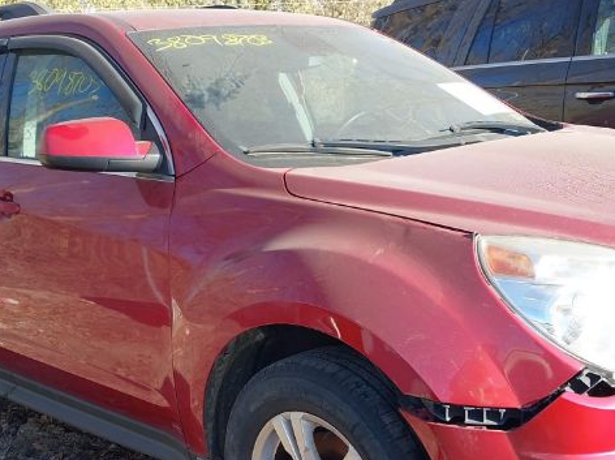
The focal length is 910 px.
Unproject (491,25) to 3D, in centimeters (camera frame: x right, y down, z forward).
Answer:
(115, -126, 572)

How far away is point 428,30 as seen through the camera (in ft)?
20.5

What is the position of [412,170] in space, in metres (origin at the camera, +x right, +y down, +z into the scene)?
(0.31, -0.17, 2.66)

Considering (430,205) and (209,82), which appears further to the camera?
(209,82)

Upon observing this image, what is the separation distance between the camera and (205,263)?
8.87 feet

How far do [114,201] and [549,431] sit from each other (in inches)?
66.6

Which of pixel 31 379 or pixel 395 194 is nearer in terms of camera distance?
pixel 395 194

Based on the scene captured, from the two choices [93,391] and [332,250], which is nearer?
[332,250]

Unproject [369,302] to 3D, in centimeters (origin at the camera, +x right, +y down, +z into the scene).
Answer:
(15, 18, 222)

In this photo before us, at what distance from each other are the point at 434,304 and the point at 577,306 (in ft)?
1.07

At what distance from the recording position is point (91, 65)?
335 centimetres

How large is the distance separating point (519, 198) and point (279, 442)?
0.96 metres

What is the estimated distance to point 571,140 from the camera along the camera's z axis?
3.17 metres

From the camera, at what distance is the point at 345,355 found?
7.85ft

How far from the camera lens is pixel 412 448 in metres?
2.19

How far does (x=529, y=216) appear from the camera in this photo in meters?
2.23

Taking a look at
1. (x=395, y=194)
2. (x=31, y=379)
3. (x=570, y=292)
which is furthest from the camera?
(x=31, y=379)

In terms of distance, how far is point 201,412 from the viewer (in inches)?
110

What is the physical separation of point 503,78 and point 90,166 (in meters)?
3.19

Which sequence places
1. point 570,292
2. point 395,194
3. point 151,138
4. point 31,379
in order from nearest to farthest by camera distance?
point 570,292 → point 395,194 → point 151,138 → point 31,379

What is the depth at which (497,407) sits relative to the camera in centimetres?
201

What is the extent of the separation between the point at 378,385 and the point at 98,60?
1719 millimetres

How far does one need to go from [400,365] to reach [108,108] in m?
1.64
